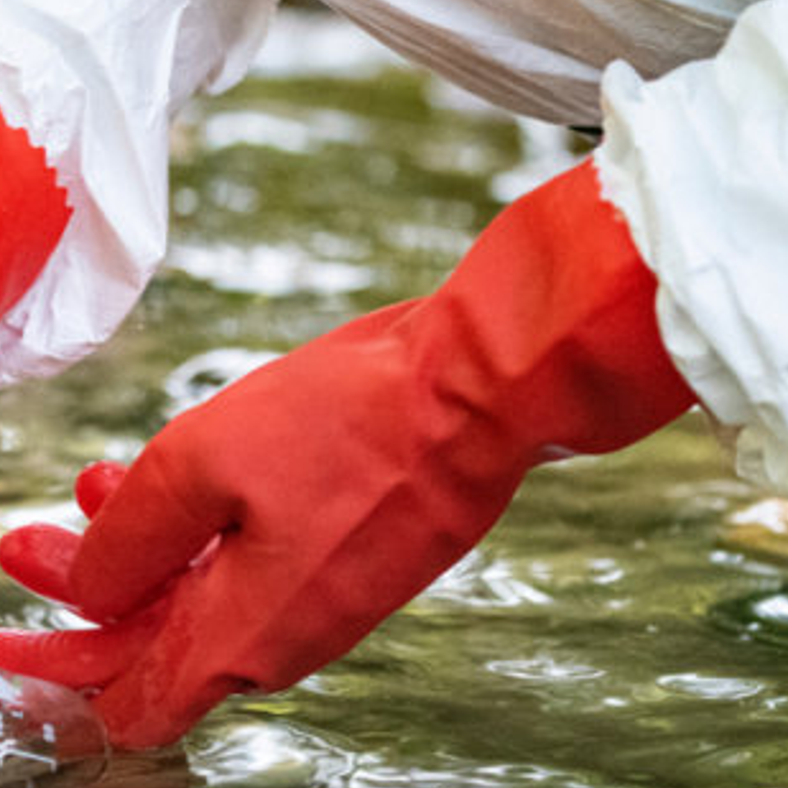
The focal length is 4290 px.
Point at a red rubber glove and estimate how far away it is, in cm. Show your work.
Position in the image: (348, 470)
Edge pixels: (26, 674), (643, 266)
Apparent size = √((643 - 26)² + (674 - 266)²) = 740 px
Real size ≈ 23.3 cm
Distance from the camera = focal length · real size / apparent size = 4290 · 23.3 / 740 = 135.1 cm
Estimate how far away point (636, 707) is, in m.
1.497
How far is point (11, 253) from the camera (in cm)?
142.8
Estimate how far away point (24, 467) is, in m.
1.754
